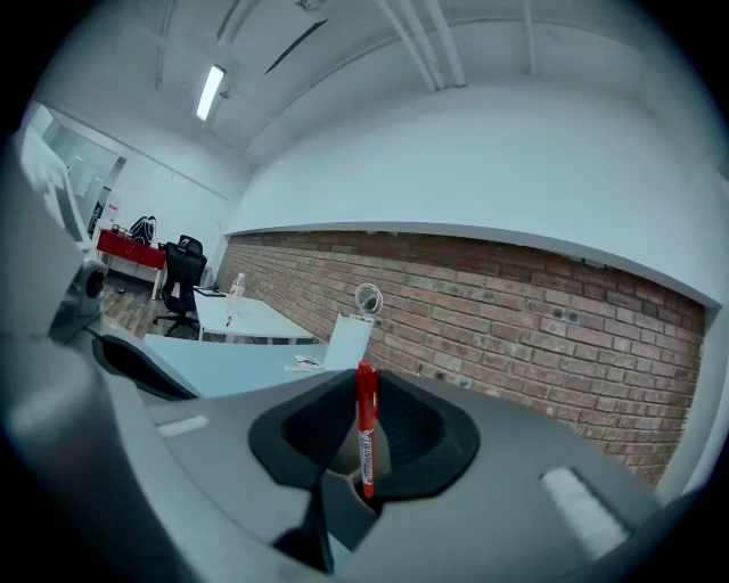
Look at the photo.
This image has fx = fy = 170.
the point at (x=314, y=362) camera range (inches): 23.5
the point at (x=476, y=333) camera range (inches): 22.7
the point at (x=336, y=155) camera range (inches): 46.8
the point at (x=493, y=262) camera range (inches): 23.6
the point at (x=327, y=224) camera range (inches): 40.0
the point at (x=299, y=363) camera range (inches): 21.5
